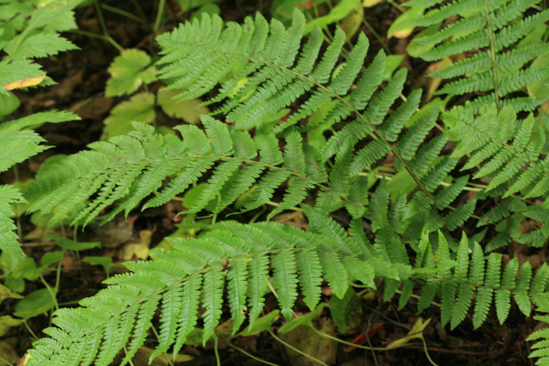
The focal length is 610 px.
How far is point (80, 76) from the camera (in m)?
0.88
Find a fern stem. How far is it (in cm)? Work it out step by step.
Location: (441, 183)
Opposite edges: (359, 173), (485, 185)
Apparent size = √((485 - 359)² + (185 - 173)²) = 127 px
Actual size ≈ 13.4 cm
Depth = focal length · actual size / apparent size = 610 · 13.4 / 127 = 64.4 cm
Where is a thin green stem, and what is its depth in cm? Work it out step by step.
Location: (100, 37)
Opposite edges: (70, 30), (123, 49)
Apparent size = √((123 - 70)² + (49 - 30)²) = 56 px
Actual size ≈ 7.8 cm
Depth = focal length · actual size / apparent size = 610 · 7.8 / 56 = 85.0 cm
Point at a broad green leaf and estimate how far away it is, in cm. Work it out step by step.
Location: (129, 114)
Opposite edges: (101, 135), (154, 98)
Apparent size = √((154 - 101)² + (135 - 98)²) = 65 px
Actual size ≈ 7.7 cm
Depth = focal length · actual size / apparent size = 610 · 7.7 / 65 = 72.3 cm
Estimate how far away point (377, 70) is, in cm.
51.9
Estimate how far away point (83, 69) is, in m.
0.89
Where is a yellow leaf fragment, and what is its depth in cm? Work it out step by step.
Location: (410, 334)
Opposite edges: (387, 349), (430, 320)
Apparent size = √((430 - 387)² + (349 - 320)²) = 52 px
Actual size ≈ 4.5 cm
Depth = focal length · actual size / apparent size = 610 · 4.5 / 52 = 52.8 cm
